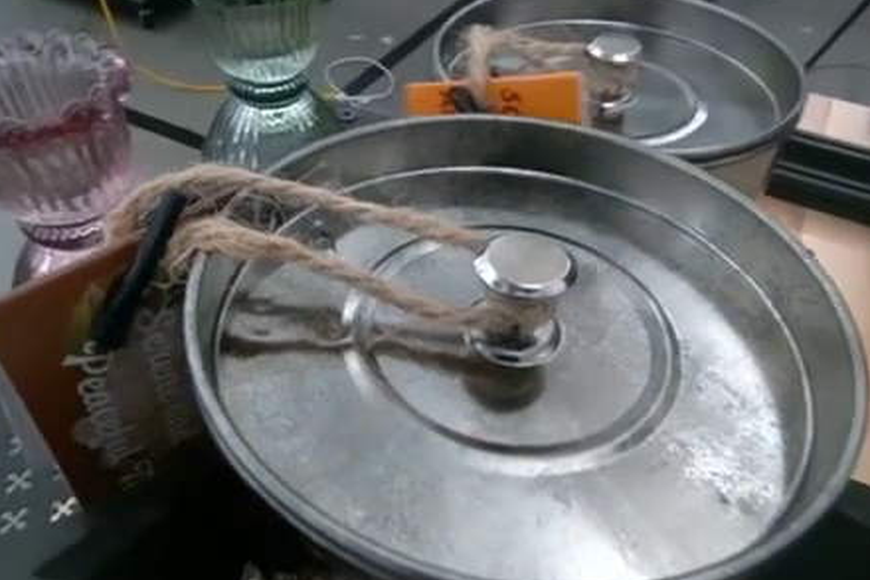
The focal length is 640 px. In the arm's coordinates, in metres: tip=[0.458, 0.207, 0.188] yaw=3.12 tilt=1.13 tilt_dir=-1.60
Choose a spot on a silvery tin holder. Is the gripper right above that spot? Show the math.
Silvery tin holder: pixel (522, 367)
Going straight down, the gripper lands at: (487, 464)
Offset right in the image ~ 0.003 m
Offset up in the image ~ -0.003 m
Image right, in the arm's axes = (cos(yaw), sin(yaw)) = (cos(3.12), sin(3.12)) = (-1.000, 0.022)
Image up, in the arm's axes = (-sin(yaw), cos(yaw)) = (-0.022, -1.000)
Move = offset right * image right + offset up * image up = 0.003 * (-1.000, 0.022) + (-0.003) * (-0.022, -1.000) = (-0.003, 0.003) m
Target = tip + move = (0.458, 0.207) + (-0.003, 0.003) = (0.455, 0.210) m
Distance to move = sqrt((-0.003)**2 + 0.003**2) = 0.004 m
Lined up (within 0.02 m)? 0.004 < 0.02, so yes
